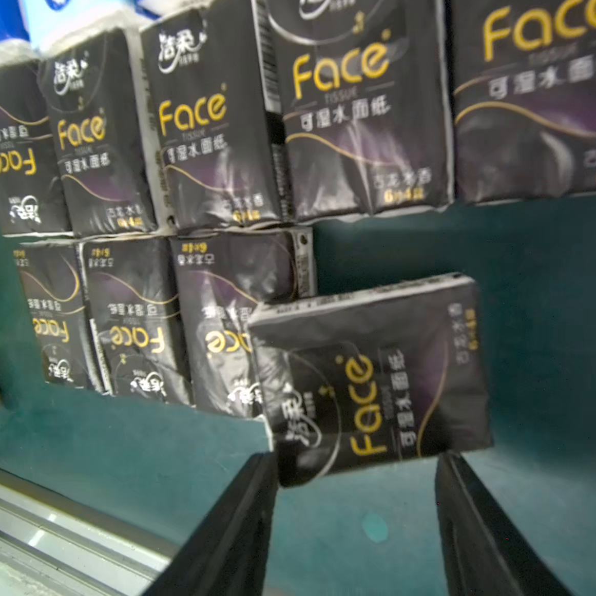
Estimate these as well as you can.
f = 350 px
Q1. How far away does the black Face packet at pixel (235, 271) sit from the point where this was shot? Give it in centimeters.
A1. 11.4 cm from the camera.

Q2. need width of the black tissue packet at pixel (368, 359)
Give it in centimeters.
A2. It measures about 5.7 cm.

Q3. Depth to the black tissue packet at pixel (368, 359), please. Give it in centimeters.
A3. Looks like 9.0 cm.

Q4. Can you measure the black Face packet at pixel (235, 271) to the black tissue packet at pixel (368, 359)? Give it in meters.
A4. It comes to 0.053 m.

